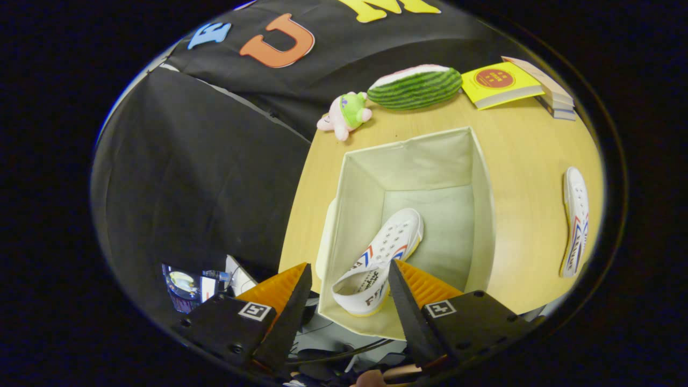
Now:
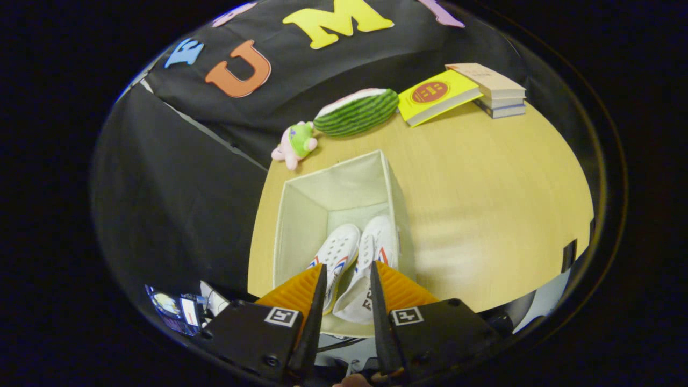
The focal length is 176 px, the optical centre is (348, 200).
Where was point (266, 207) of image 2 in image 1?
[309, 181]
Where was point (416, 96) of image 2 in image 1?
[481, 79]
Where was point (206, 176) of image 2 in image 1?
[242, 146]
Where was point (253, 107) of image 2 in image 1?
[296, 77]
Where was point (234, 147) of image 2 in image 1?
[274, 117]
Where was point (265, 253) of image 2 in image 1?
[303, 231]
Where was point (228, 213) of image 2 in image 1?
[264, 184]
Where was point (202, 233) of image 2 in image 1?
[235, 205]
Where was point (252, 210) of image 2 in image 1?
[291, 183]
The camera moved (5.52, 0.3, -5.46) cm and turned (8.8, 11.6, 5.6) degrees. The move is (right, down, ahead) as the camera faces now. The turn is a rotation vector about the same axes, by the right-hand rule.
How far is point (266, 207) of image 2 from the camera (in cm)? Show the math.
In image 1: (309, 181)
Lens distortion: small
Corrected for the turn = (309, 181) rotated by (-8.8, -11.6, -5.6) degrees = (269, 214)
Parallax in y = 214 - 207 = 7 px, too small to triangulate
Depth: about 62.7 cm
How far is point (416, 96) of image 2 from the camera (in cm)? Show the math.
In image 1: (481, 79)
Lens distortion: too large to triangulate
Depth: about 44.0 cm
